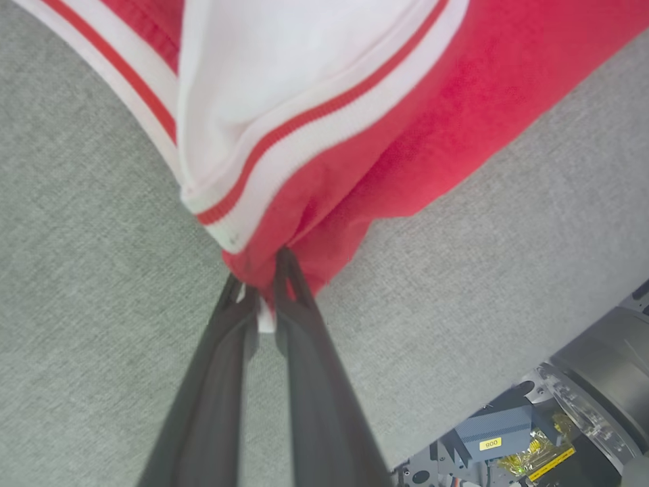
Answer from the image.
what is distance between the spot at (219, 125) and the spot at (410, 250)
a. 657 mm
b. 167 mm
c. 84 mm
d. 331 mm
c.
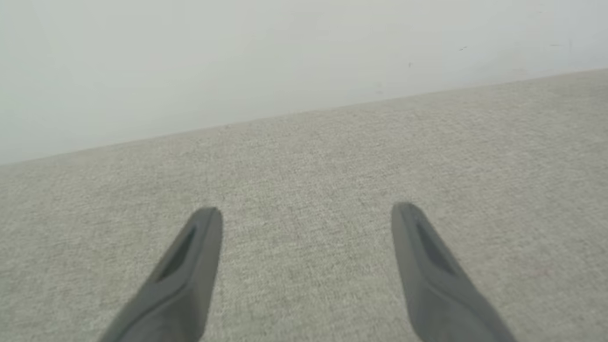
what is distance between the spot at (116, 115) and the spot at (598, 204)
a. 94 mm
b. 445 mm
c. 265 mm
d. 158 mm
b.
